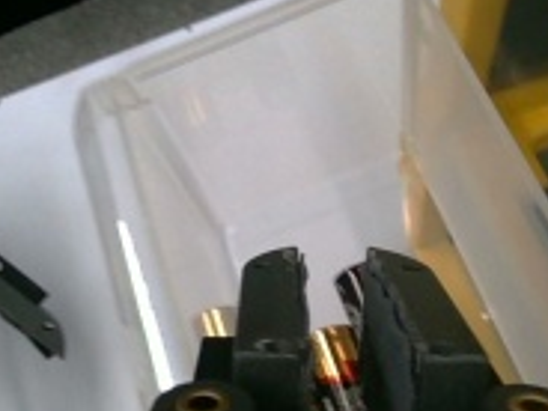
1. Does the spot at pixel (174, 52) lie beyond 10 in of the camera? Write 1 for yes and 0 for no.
0
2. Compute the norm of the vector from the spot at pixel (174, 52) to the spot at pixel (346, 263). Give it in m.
Close to 0.197 m.
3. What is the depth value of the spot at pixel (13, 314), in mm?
209 mm from the camera.
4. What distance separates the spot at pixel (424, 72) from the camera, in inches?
6.4 in or so.
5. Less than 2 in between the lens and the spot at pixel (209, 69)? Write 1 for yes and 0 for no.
0
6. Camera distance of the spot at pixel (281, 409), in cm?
Its depth is about 7.9 cm.
